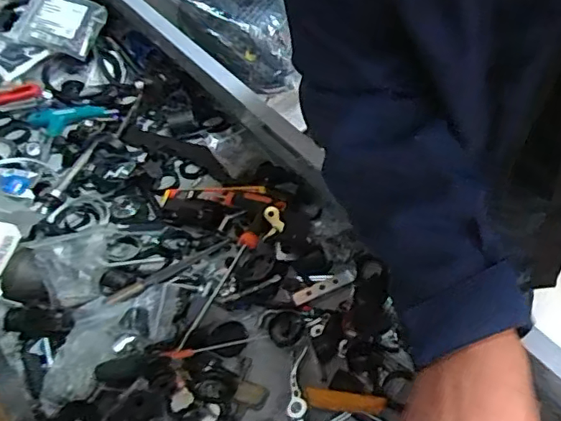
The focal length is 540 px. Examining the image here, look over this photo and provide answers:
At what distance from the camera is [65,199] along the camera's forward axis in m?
0.653

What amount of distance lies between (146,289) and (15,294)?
4.71 inches

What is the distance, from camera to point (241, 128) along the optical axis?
2.208ft

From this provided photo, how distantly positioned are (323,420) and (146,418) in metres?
0.140

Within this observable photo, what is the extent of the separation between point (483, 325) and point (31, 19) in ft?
2.404

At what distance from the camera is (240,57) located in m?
1.030

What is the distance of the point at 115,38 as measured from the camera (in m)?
0.811

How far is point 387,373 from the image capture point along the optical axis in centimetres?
46.2

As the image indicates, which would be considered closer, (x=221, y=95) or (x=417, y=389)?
(x=417, y=389)

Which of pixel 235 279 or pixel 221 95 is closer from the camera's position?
pixel 235 279

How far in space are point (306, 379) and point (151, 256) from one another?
212 millimetres

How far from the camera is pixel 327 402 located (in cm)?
45.8

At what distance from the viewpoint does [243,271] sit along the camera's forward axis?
560 mm

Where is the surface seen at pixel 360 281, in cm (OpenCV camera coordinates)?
(8.3, 7.1, 53.2)

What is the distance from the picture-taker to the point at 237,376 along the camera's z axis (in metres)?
0.500

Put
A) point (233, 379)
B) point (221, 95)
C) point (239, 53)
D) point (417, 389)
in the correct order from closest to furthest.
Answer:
1. point (417, 389)
2. point (233, 379)
3. point (221, 95)
4. point (239, 53)

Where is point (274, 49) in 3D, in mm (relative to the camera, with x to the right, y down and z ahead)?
(-2, -304, 1036)

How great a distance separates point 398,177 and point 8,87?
0.595m

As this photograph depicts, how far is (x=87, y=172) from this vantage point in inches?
26.35

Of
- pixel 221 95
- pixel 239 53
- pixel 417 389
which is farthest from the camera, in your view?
pixel 239 53

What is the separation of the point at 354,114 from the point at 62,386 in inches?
13.07

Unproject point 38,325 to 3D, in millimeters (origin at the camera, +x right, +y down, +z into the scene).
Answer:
(-203, 100, 556)
